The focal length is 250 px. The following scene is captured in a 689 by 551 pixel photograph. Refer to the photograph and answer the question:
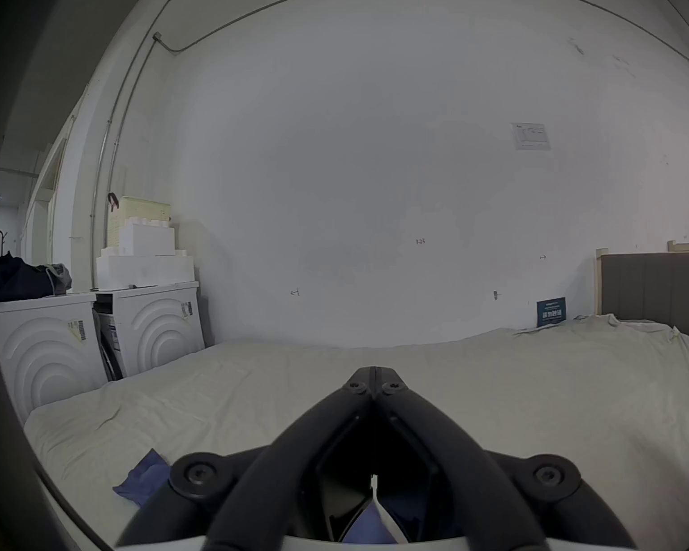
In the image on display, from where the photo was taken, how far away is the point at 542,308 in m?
0.981

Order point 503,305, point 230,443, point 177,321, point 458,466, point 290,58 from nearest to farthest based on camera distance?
1. point 458,466
2. point 230,443
3. point 503,305
4. point 177,321
5. point 290,58

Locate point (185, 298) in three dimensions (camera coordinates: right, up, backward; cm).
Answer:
(-87.8, -13.5, -124.0)

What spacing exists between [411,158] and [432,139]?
0.496 ft

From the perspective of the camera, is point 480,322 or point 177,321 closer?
point 480,322

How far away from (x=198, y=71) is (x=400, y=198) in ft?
6.894

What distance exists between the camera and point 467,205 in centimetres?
105.9

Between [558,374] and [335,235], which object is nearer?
[558,374]

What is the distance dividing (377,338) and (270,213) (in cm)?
85.2

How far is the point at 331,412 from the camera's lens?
7.8cm

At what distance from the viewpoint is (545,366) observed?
0.578 m

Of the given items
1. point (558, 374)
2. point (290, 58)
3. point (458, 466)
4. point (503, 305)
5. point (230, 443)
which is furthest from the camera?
point (290, 58)

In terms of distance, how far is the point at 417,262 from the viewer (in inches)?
44.65

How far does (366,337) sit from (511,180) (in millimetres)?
1057

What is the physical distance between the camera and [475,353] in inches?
32.68

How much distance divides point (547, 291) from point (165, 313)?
190.3cm

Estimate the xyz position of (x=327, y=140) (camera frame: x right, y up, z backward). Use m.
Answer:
(-0.105, 0.703, -1.213)

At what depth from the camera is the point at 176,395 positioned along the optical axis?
650 millimetres

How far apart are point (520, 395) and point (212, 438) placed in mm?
748

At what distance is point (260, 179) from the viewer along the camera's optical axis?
1.327 metres

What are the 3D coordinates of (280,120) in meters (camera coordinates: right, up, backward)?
(-0.397, 0.889, -1.278)

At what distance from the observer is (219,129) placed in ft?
4.594

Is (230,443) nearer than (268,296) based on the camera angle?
Yes
